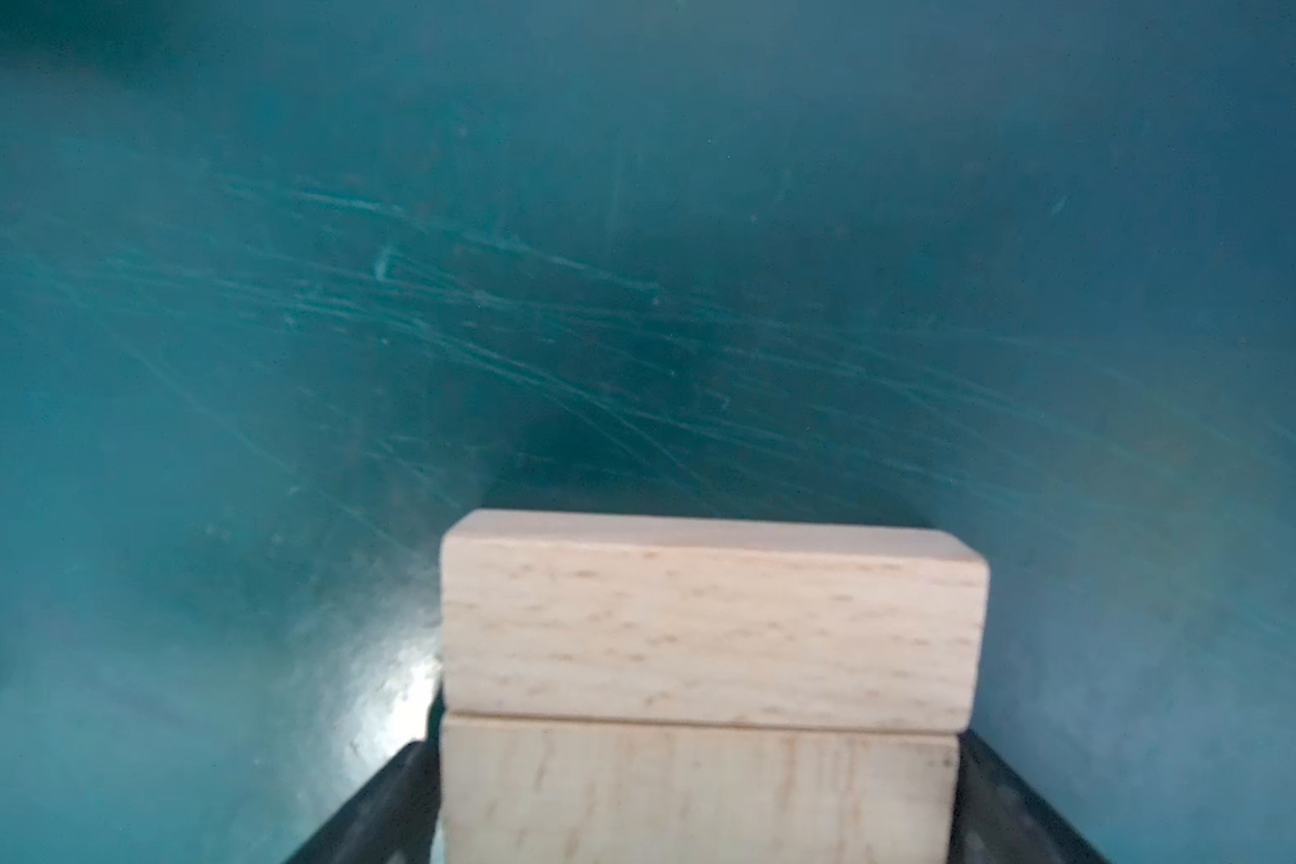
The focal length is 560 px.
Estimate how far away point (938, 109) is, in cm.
8.1
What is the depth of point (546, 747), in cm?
8.1
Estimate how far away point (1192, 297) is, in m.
0.085
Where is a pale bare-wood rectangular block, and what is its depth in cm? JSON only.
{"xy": [639, 805], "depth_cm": 8.2}
